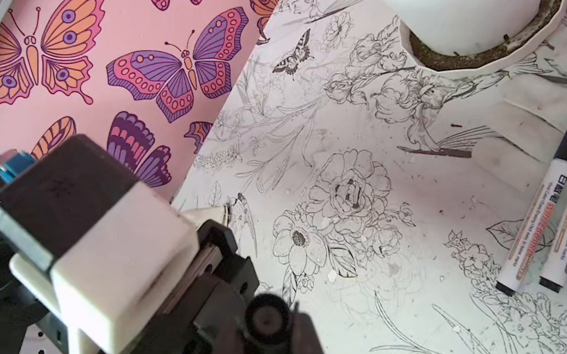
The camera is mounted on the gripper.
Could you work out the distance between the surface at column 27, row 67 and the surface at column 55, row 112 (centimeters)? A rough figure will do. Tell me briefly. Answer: Estimated: 8cm.
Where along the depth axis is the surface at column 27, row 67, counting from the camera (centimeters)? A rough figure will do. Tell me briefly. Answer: 58cm.
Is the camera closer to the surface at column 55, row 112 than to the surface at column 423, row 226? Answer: Nope.
